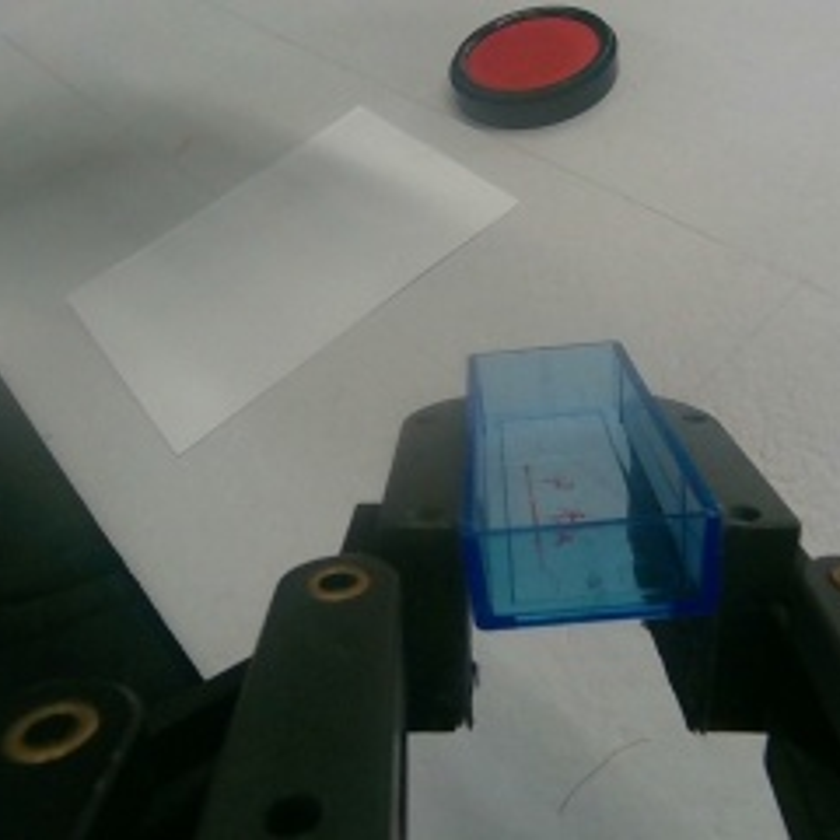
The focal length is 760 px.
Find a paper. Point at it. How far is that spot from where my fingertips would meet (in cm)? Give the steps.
Where the fingertips would meet: at (545, 462), depth ≈ 11.2 cm
Paper: at (215, 309), depth ≈ 27.5 cm
Forward = object depth - fingertip depth = 27.5 - 11.2 = 16.3 cm
Right of the fingertips ≈ -10.7 cm
Down from the fingertips ≈ -4.6 cm
Total distance = sqrt(forward^2 + right^2 + down^2) = sqrt(16.3^2 + (-10.7)^2 + (-4.6)^2) = 20.0 cm
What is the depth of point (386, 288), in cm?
26.4
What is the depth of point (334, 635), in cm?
6.5
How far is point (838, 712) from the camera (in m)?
0.060
